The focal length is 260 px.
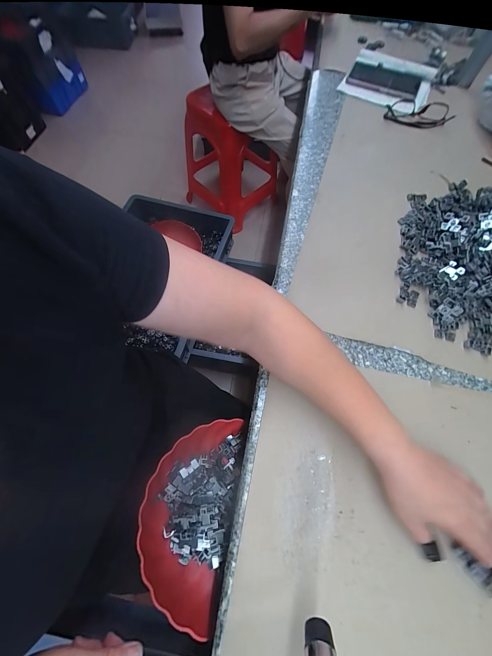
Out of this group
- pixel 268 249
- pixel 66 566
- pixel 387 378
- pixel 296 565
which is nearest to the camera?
pixel 66 566

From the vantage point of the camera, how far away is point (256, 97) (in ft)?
3.436

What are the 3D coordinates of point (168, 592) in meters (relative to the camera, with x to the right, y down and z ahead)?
(-0.099, 0.339, 0.329)

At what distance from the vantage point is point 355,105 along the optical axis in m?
0.580

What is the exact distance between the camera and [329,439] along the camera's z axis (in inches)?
12.43

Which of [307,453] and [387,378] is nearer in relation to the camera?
[307,453]

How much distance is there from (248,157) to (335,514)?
1935 millimetres

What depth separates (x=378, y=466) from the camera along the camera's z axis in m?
0.265

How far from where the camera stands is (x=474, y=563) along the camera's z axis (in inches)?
10.45

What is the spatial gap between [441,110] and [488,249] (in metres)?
0.367

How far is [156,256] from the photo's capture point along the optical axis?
7.59 inches

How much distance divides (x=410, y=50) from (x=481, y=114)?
0.450 m

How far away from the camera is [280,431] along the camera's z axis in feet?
1.051

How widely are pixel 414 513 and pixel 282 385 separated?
0.597 ft

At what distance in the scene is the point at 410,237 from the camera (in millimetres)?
429

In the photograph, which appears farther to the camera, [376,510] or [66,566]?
[376,510]

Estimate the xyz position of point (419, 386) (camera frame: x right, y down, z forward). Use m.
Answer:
(0.235, 0.079, 0.346)

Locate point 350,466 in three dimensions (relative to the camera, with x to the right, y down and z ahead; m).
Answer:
(0.124, 0.164, 0.303)

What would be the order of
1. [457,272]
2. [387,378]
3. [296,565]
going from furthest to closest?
[457,272] > [387,378] > [296,565]

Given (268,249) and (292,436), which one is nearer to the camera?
(292,436)

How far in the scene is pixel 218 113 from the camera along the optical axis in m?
1.270

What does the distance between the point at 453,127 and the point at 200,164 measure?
1.402 metres

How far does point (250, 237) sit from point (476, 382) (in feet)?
4.778
